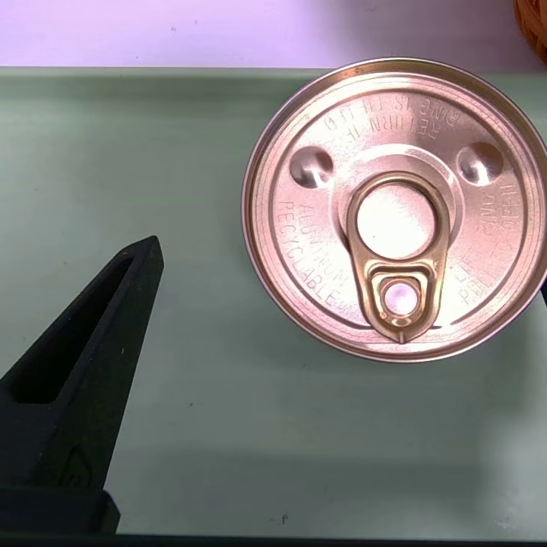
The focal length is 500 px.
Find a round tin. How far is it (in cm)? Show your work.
Location: (400, 209)
Edges: (401, 58), (401, 361)
Apparent size = 361 - 58 = 303 px
True size ~ 6.5 cm
Depth = focal length * true size / apparent size = 500 * 6.5 / 303 = 10.7 cm
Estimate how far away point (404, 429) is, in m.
0.14
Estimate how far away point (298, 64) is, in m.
0.17
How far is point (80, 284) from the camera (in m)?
0.15
